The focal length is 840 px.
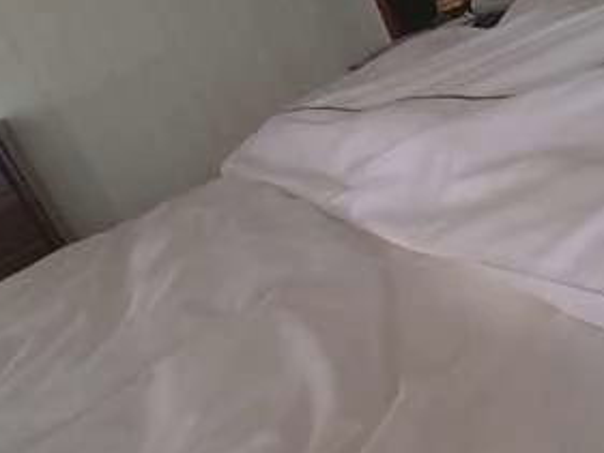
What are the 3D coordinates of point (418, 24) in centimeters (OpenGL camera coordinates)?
(46.3, 79.3, -336.0)

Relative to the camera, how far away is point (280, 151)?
1.310m

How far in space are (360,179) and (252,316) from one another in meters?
0.249

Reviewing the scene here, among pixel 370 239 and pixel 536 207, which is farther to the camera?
pixel 370 239

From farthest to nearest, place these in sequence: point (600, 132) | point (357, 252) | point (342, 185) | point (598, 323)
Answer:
1. point (342, 185)
2. point (357, 252)
3. point (600, 132)
4. point (598, 323)

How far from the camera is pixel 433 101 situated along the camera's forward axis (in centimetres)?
81.7

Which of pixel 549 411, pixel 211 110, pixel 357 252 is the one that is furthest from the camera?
pixel 211 110

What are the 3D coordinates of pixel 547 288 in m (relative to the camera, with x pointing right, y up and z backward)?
(0.155, -0.039, -0.518)

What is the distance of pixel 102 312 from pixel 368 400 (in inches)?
21.28

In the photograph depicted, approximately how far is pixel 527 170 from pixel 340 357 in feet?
0.625

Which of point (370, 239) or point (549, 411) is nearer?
point (549, 411)

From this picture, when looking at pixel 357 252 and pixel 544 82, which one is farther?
pixel 357 252

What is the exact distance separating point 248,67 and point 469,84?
2.693m

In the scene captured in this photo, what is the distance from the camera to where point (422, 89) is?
35.80 inches

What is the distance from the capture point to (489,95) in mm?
741

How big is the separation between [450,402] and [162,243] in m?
0.704

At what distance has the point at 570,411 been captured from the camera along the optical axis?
0.407 metres

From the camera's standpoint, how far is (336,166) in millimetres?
1039

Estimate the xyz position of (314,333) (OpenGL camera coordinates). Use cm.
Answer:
(1.1, -8.3, -65.2)

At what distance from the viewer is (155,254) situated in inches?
42.57

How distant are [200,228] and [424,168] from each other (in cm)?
40.2

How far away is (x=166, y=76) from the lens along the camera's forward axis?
3372mm

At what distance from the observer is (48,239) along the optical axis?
291.7cm
